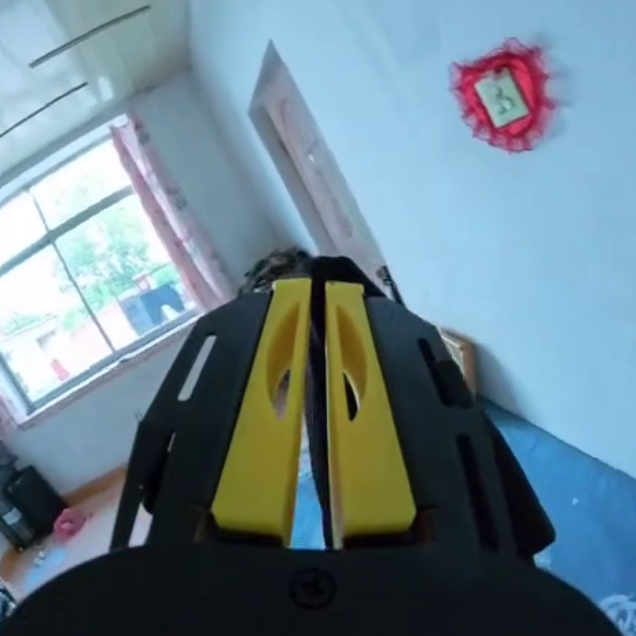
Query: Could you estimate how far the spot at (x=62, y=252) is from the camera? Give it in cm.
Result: 328.2 cm
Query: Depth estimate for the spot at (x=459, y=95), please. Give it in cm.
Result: 78.4 cm
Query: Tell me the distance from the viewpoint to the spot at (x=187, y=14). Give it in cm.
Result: 226.8 cm
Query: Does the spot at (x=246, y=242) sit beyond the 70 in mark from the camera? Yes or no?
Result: yes
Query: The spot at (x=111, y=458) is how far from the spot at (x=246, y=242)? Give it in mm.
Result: 2538 mm
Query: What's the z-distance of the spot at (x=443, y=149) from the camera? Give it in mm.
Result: 961 mm
